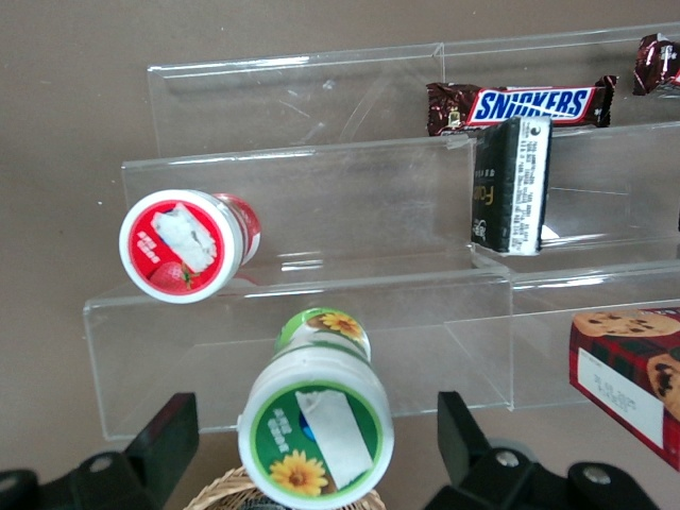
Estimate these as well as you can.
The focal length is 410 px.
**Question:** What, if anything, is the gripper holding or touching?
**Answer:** Nothing, as far as can be seen.

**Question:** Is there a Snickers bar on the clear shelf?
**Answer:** Yes, there is.

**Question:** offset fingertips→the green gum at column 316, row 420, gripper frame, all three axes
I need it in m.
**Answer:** 0.000 m left, 0.002 m down and 0.014 m back in the gripper frame.

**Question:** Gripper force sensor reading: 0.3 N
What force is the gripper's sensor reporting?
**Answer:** 0.3 N

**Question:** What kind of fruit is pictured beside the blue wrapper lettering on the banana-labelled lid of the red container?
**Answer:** The red container's lid shows a strawberry, not a banana, and it has no blue wrapper lettering.

